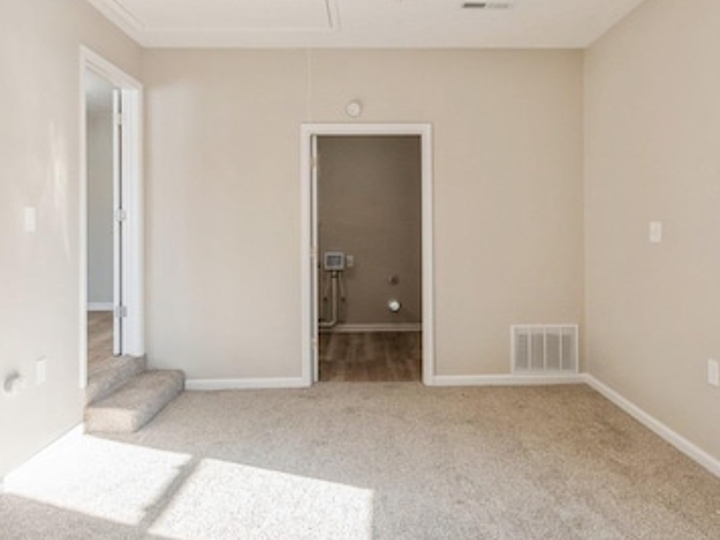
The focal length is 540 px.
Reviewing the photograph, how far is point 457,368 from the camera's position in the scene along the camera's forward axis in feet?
13.7

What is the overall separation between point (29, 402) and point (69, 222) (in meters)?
0.96

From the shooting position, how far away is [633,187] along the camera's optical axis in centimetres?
334

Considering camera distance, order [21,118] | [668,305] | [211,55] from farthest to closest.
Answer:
[211,55], [668,305], [21,118]

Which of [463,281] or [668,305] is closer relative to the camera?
[668,305]

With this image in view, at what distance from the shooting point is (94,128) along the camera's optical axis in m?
7.04

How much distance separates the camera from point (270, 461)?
9.55ft

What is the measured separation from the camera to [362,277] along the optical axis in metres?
6.38

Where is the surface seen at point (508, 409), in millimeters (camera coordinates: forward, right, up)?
(3651, 970, -887)

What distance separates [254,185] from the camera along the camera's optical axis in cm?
402

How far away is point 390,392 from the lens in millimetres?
4022

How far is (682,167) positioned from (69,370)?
352 centimetres

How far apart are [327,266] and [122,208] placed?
2.68 meters

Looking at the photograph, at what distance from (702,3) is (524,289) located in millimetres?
2218

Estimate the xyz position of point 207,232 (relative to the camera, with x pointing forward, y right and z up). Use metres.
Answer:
(4.05, -1.13, 0.29)

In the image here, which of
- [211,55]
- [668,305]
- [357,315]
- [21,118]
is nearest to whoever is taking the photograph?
[21,118]

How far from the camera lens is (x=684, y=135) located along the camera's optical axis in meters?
2.77

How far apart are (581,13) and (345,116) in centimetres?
174

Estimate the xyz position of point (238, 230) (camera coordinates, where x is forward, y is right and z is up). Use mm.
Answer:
(4058, -904, 311)

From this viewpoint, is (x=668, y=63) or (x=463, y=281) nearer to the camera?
(x=668, y=63)

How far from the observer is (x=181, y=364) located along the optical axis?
4.14m

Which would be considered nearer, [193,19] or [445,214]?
[193,19]

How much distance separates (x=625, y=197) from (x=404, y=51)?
6.20ft
